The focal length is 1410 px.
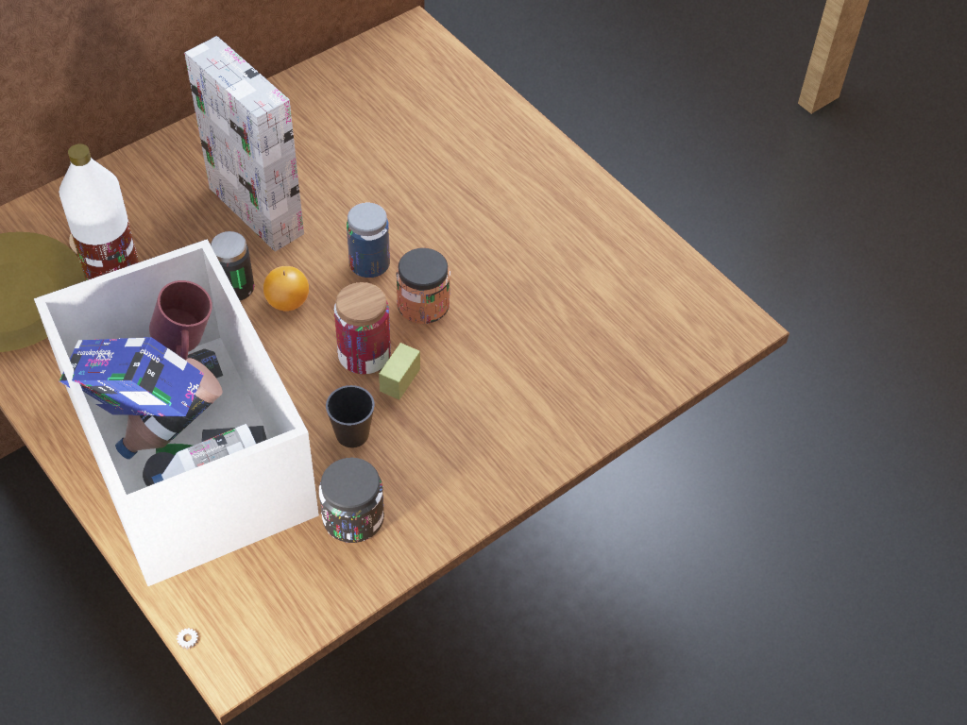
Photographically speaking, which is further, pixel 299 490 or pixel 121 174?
pixel 121 174

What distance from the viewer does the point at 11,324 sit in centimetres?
224.3

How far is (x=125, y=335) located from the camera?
6.990ft

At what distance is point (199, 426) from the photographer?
2139 millimetres

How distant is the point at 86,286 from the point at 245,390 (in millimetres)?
301

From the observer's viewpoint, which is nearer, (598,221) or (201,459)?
(201,459)

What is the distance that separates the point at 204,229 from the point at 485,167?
50.2 cm

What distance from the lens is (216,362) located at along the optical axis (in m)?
2.104

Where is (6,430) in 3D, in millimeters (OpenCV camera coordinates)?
(-949, 136, 2797)

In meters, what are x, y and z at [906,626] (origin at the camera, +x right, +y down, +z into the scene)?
(0.805, 0.503, 2.680)

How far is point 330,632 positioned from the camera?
1.946m

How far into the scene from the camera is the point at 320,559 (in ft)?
6.606

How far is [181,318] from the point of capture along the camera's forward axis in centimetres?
205.9

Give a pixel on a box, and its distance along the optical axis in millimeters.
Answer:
(246, 142), 2190 millimeters

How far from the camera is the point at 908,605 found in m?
2.706

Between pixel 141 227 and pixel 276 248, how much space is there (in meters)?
0.237

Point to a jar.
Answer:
(423,285)

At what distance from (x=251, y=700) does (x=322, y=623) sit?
0.463 feet

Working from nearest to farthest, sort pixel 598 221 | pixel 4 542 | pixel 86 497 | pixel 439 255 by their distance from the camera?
pixel 86 497 < pixel 439 255 < pixel 598 221 < pixel 4 542
